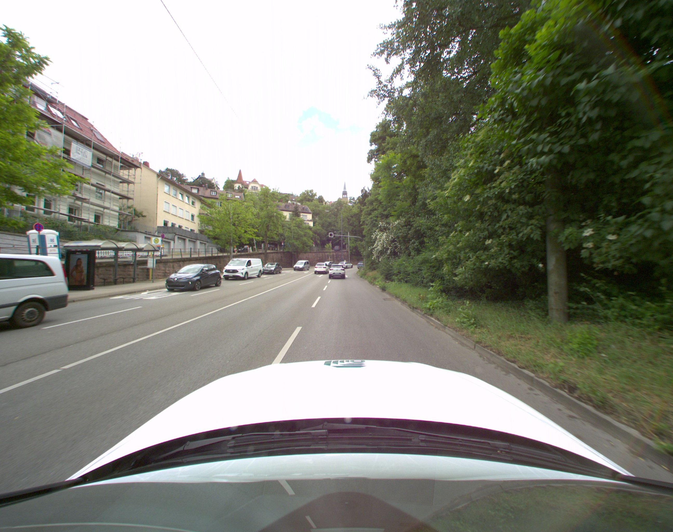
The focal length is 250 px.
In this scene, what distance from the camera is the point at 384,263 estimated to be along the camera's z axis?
18.8 metres

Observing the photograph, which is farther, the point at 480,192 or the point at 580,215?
the point at 480,192

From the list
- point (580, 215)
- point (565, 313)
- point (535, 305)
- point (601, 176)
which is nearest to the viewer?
point (601, 176)

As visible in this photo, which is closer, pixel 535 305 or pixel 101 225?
pixel 535 305

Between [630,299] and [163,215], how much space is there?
48.1m

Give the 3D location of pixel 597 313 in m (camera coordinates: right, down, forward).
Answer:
(4.02, 0.76, 3.95)

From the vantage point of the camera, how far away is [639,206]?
2.87 m

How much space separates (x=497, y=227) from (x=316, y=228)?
75.1 meters

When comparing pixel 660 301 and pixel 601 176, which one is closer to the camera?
pixel 660 301

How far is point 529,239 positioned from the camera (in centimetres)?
522

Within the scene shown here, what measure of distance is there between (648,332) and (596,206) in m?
2.02

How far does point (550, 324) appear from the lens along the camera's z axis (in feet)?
13.9

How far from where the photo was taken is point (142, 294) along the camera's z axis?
12946 millimetres

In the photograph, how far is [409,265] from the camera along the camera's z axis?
43.1 feet

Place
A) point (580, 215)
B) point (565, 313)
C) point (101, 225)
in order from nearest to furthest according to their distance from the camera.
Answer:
1. point (580, 215)
2. point (565, 313)
3. point (101, 225)

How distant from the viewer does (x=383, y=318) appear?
7.44m

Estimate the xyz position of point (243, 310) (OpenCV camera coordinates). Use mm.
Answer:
(-3421, 1587, 8862)

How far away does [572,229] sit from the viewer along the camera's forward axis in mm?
4069

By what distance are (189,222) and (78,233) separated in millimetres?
22693

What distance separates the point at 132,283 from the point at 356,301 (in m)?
17.1

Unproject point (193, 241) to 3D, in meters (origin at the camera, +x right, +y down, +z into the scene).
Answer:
(-24.71, -3.77, 42.06)

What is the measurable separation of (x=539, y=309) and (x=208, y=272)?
16.2 meters

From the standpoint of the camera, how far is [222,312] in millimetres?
8376
